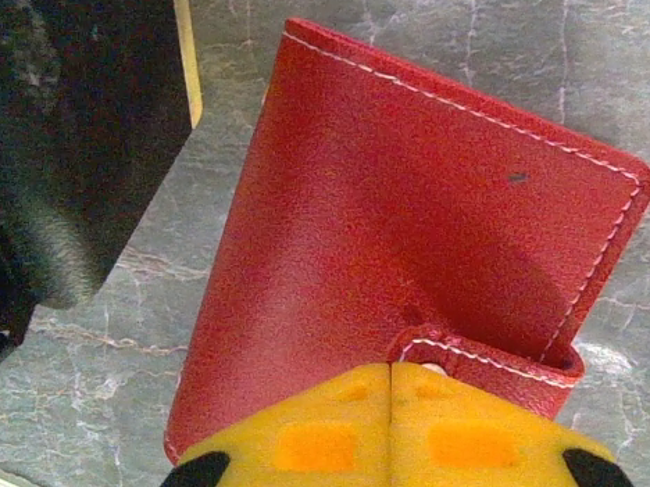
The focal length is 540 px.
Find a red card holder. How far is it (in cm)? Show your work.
Position in the image: (418, 221)
Edge pixels: (223, 235), (569, 340)
Size in pixels = √((569 - 223)² + (340 - 235)²) = 362 px
Actual size ≈ 6.9 cm
Distance = focal length × actual size / size in pixels = 540 × 6.9 / 362 = 10.3 cm
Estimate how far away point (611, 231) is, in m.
0.090
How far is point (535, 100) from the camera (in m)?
0.110
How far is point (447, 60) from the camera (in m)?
0.112
